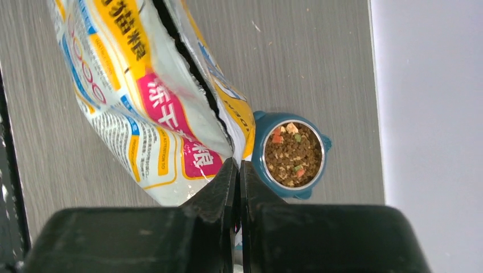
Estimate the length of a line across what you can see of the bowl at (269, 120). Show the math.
True size ~ 14.2 cm
Edges: (288, 197), (293, 114)
Size in the image = sqrt((293 - 288)**2 + (197 - 114)**2) = 83 px
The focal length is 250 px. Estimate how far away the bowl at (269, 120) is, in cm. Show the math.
Distance = focal length * true size / size in the image = 250 * 14.2 / 83 = 42.8 cm
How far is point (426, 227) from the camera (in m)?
0.573
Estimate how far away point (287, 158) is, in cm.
41.4
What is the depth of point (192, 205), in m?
0.082
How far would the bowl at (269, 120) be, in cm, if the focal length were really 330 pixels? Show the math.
Distance = focal length * true size / size in the image = 330 * 14.2 / 83 = 56.5 cm
